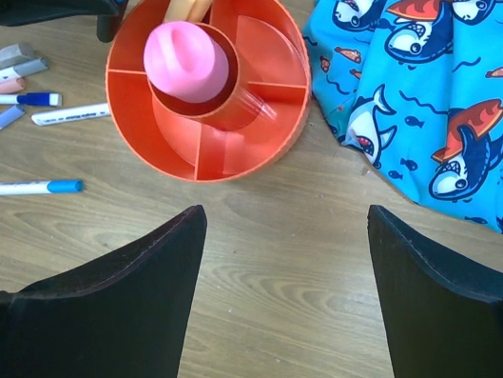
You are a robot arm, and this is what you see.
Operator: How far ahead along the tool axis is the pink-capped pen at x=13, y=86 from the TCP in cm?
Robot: 22.3cm.
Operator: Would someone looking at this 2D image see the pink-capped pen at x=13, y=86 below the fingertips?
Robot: No.
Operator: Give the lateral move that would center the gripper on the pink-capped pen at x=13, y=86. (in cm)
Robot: Left: 28.3cm.
